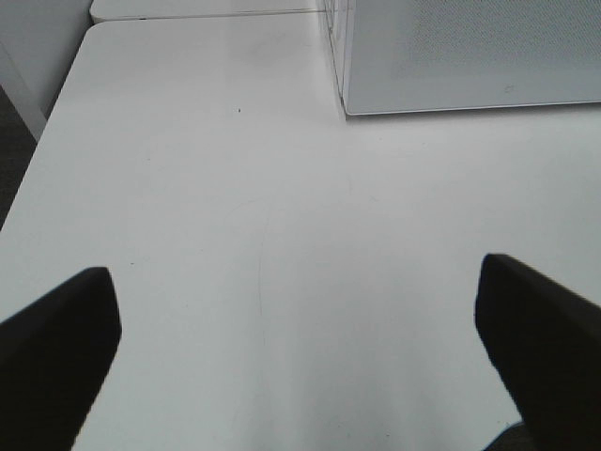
You're trying to reach the microwave at (409, 55). Move left or right? Right
fingertips to the microwave at (409, 55), forward component along the gripper's pointing direction only? 387mm
In the robot's wrist image, does the tool tip move up or down to aim at the microwave at (409, 55)? Up
